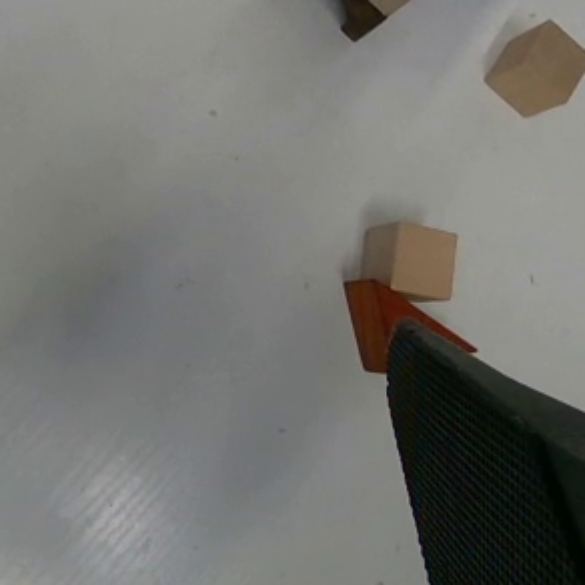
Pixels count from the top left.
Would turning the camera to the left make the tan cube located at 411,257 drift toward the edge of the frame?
yes
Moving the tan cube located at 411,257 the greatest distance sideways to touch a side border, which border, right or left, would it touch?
left
